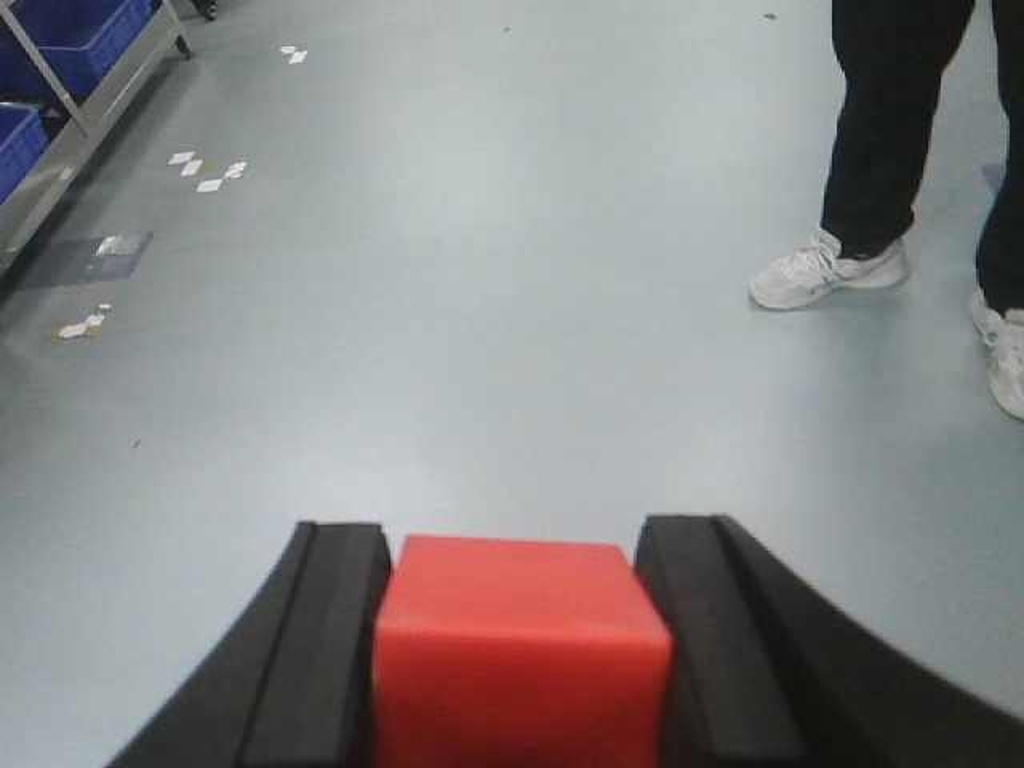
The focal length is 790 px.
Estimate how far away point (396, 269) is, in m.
1.73
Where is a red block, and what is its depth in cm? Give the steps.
Location: (524, 652)
Edge pixels: (375, 652), (671, 652)
Apparent span = 671 - 375 = 296 px
True span ≈ 3.1 cm
Depth = focal length · true span / apparent span = 790 · 3.1 / 296 = 8.3 cm
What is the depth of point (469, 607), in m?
0.09
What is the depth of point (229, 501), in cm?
132.8
